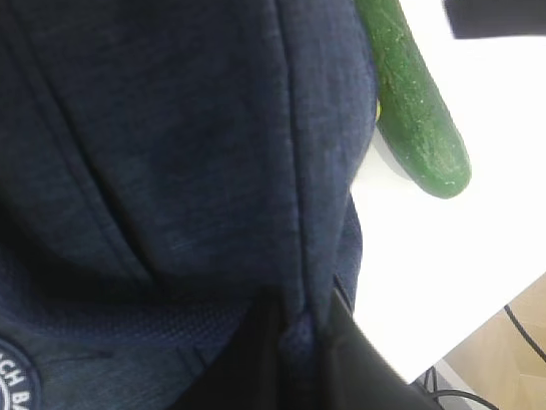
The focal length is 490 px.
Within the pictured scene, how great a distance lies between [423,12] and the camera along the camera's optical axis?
1.056ft

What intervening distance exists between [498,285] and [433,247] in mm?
68

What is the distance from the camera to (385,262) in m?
0.330

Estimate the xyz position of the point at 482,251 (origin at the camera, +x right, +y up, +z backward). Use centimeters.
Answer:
(15.3, -3.4, -35.8)

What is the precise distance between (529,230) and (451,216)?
74 mm

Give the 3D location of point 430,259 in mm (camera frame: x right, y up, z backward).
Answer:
(110, -38, -343)

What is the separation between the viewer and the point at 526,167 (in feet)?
1.198

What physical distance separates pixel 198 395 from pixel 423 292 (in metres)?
0.294

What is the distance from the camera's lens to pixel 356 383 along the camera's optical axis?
0.255 feet

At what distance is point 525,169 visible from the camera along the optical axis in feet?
1.197

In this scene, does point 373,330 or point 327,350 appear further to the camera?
point 373,330

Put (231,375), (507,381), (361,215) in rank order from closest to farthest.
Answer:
(231,375)
(361,215)
(507,381)

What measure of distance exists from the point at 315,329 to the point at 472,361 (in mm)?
1323

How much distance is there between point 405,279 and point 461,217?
62 millimetres

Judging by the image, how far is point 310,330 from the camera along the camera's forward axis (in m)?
0.096

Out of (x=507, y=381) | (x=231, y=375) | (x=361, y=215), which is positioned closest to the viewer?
(x=231, y=375)

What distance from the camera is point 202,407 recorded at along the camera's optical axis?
72 mm

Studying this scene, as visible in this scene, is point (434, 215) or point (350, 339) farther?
point (434, 215)

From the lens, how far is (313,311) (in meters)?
0.102

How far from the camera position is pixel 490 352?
1283 mm

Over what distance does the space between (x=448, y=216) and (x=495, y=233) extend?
0.045 metres

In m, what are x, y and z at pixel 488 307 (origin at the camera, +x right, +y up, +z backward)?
(0.160, -0.076, -0.365)

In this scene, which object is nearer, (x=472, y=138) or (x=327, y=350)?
(x=327, y=350)
